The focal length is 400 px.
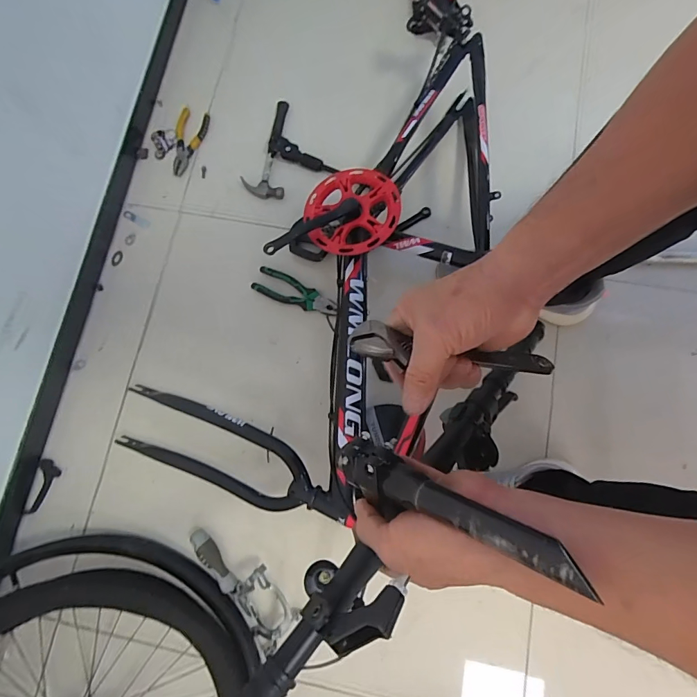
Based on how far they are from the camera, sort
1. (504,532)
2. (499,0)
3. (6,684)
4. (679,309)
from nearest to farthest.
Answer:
(504,532) → (6,684) → (679,309) → (499,0)

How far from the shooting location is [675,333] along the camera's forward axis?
768mm

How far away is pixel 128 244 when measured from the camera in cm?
80.5

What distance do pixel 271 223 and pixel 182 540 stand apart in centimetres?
62.3

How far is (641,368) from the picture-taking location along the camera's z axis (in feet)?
2.528

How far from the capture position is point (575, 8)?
0.926m

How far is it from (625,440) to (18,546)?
3.768ft

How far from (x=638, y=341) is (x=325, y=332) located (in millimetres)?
617

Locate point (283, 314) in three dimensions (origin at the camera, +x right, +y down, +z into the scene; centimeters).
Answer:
(-12.7, -6.6, 77.8)

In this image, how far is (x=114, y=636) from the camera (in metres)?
0.664

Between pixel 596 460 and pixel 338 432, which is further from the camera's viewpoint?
pixel 596 460

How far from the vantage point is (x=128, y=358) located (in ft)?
2.478

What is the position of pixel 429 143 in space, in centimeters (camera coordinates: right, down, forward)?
(17.1, -43.5, 84.3)

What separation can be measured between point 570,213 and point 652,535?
7.93 inches

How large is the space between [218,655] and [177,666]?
0.099m

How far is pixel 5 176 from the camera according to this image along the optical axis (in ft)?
2.169

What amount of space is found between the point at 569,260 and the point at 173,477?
68.9 centimetres

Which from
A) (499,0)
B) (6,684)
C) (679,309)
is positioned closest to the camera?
(6,684)

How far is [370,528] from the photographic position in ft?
1.007

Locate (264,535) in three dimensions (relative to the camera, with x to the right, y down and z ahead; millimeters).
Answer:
(-147, 326, 691)

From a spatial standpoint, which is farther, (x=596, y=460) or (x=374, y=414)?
(x=596, y=460)

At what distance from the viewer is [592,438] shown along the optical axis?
822 millimetres

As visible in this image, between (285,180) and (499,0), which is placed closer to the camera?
(285,180)
